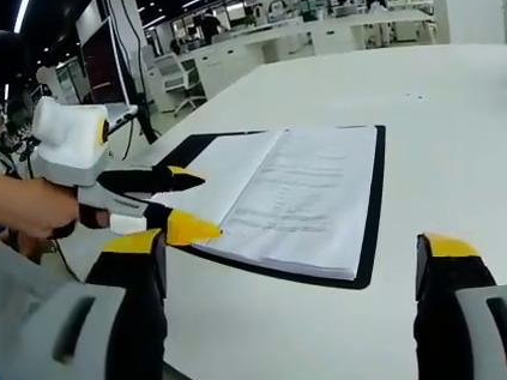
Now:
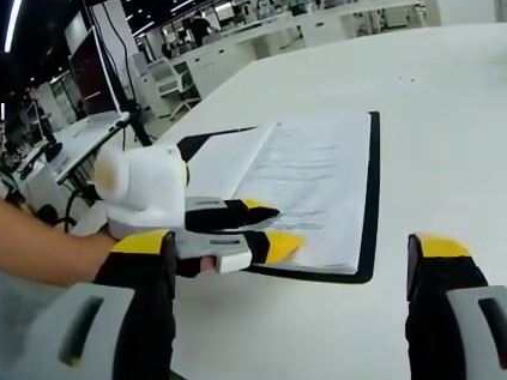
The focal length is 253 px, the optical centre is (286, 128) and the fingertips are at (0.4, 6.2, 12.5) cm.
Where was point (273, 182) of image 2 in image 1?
[279, 186]
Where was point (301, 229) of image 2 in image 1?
[303, 232]
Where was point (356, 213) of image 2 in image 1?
[358, 222]
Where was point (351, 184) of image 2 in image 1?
[355, 193]
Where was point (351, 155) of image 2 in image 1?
[357, 166]
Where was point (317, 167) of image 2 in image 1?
[322, 174]
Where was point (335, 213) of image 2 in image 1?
[337, 220]
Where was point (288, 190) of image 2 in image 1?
[293, 194]
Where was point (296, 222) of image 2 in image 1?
[299, 225]
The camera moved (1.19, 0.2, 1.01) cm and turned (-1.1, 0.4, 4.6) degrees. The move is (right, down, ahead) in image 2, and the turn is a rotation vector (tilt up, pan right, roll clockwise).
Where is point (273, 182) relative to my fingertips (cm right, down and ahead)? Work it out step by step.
In image 1: (279, 186)
Lens distortion: small
Corrected for the turn = (279, 186) rotated by (1.1, -0.4, -4.6) degrees = (282, 181)
Parallax in x = 282 - 273 = 9 px, too small to triangulate
Depth ~ 35.1 cm
Right of the camera ~ -1.8 cm
Down from the camera ~ 7.7 cm
Offset = (right, down, depth) - fingertips = (-1.8, 7.7, 35.1) - (0.4, 6.2, 12.5) = (-2.2, 1.5, 22.6) cm
Between the fingers? no
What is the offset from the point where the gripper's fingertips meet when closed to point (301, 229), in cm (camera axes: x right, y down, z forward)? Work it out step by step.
In image 1: (303, 232)
Lens distortion: small
Corrected for the turn = (303, 232) rotated by (1.1, -0.4, -4.6) degrees = (309, 225)
Parallax in x = 309 - 301 = 8 px, too small to triangulate
Depth ~ 25.9 cm
Right of the camera ~ 1.6 cm
Down from the camera ~ 11.0 cm
Offset = (right, down, depth) - fingertips = (1.6, 11.0, 25.9) - (0.4, 6.2, 12.5) = (1.2, 4.8, 13.4) cm
Between the fingers? no
